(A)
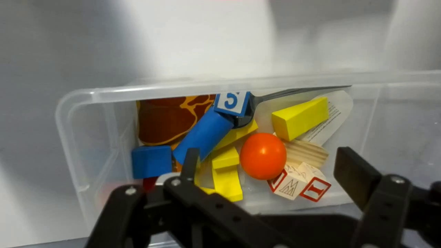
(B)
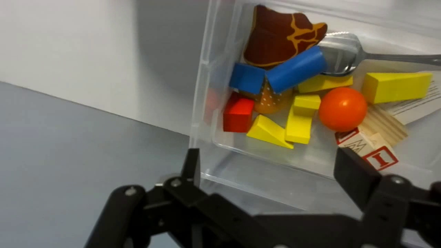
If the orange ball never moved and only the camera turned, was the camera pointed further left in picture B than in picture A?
Yes.

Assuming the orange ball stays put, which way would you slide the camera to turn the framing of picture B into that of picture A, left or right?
Right.

